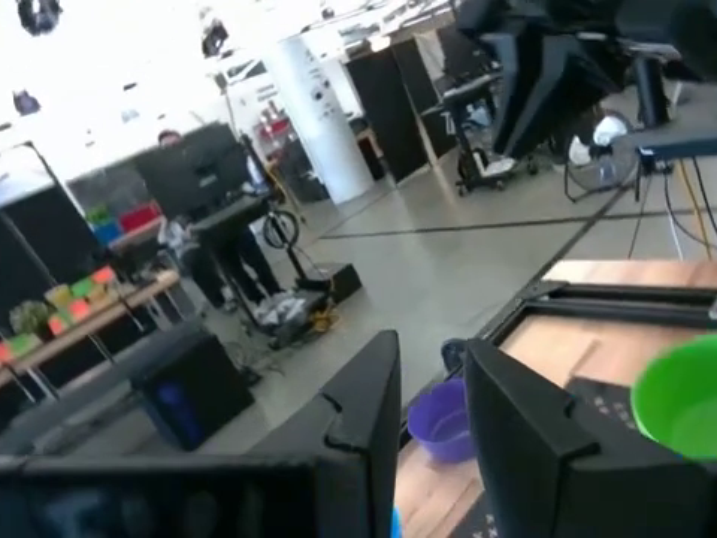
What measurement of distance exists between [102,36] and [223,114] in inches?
48.21

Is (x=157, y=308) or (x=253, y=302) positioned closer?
(x=157, y=308)

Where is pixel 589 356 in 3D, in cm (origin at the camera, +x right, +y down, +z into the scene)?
(32.0, 12.1, 64.9)

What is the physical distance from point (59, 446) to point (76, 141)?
110.63 inches

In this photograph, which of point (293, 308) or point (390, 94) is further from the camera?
point (390, 94)

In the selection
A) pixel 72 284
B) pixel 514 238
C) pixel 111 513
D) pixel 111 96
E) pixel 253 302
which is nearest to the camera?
pixel 111 513

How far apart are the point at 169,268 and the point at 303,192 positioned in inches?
124.74

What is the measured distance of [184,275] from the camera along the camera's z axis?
11.865 feet

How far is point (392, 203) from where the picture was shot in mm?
5542

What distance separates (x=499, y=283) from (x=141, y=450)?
2.377m

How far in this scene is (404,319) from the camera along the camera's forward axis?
301.0cm

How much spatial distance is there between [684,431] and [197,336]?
9.112 ft

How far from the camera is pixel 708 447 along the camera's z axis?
275 mm

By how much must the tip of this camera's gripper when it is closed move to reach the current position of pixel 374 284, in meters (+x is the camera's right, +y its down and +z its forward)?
(0.109, 0.101, 3.637)

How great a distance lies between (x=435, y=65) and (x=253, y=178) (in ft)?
9.863

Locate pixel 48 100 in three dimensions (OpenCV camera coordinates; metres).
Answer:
(-2.621, -1.424, 4.238)

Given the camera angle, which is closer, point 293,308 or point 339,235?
point 293,308

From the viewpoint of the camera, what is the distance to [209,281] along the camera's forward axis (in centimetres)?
379.9

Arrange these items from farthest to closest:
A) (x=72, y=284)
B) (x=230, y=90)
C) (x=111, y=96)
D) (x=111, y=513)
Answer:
(x=230, y=90)
(x=111, y=96)
(x=72, y=284)
(x=111, y=513)

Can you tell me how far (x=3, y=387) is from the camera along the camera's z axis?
8.366 feet

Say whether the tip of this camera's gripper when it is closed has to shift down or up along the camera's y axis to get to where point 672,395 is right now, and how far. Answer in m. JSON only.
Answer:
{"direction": "down", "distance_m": 0.062}

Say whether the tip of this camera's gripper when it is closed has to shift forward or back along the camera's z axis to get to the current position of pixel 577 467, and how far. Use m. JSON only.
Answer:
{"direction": "back", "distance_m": 0.054}

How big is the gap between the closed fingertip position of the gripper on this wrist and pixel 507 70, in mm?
275

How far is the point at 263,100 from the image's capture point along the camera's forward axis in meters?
5.329

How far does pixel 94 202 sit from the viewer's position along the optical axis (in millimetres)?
4601

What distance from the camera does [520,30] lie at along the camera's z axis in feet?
1.017

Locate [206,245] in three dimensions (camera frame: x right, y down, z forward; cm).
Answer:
(-105.5, -16.1, 344.9)
